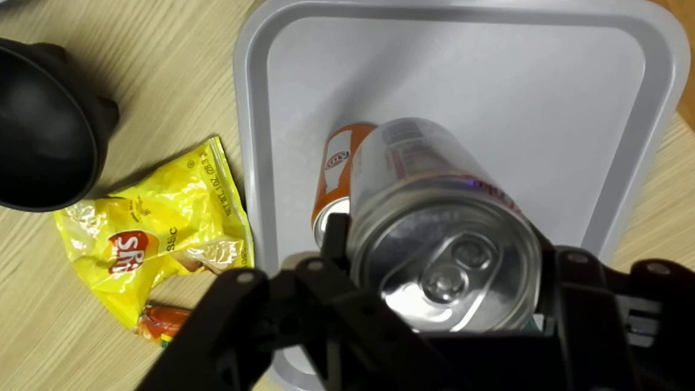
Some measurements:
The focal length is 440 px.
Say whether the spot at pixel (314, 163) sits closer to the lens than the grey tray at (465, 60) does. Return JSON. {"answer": false}
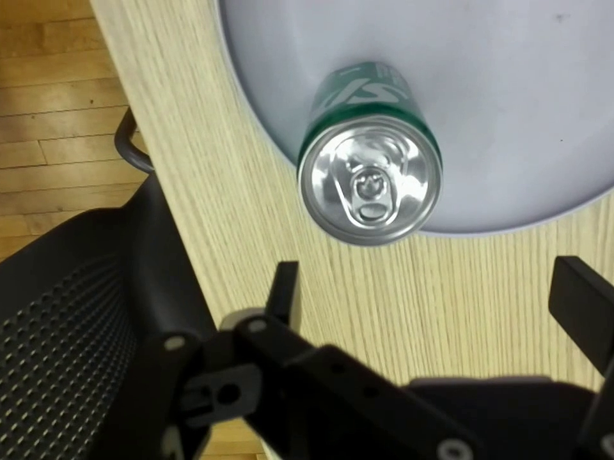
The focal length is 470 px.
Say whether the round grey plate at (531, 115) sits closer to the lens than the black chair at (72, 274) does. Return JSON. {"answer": true}
